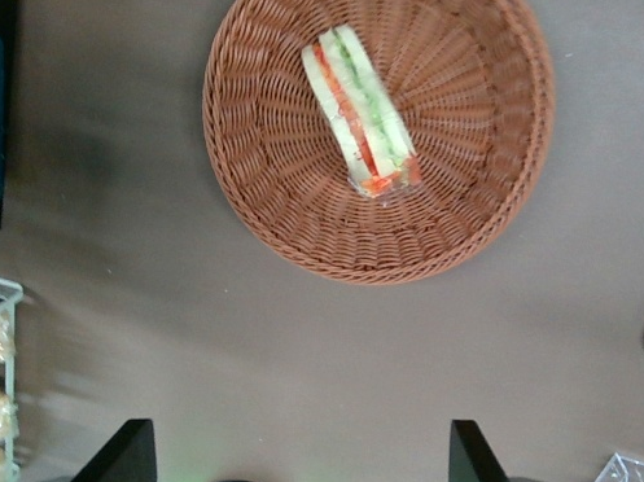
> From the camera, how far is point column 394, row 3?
Its depth is about 43.1 centimetres.
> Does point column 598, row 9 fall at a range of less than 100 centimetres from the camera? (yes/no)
yes
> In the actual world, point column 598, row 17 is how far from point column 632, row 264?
It comes to 23.7 centimetres.
